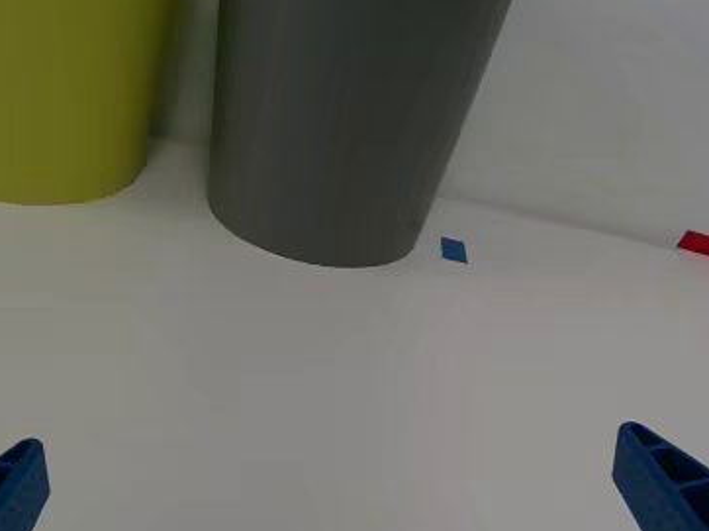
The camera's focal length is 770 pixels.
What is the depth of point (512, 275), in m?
0.56
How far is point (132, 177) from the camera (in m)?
0.56
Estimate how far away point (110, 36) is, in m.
0.46
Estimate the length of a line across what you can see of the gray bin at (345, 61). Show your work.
Physical size ≈ 16.2 cm
Edge pixels: (219, 50), (467, 107)
Size in the image = √((467 − 219)² + (107 − 50)²) = 254 px
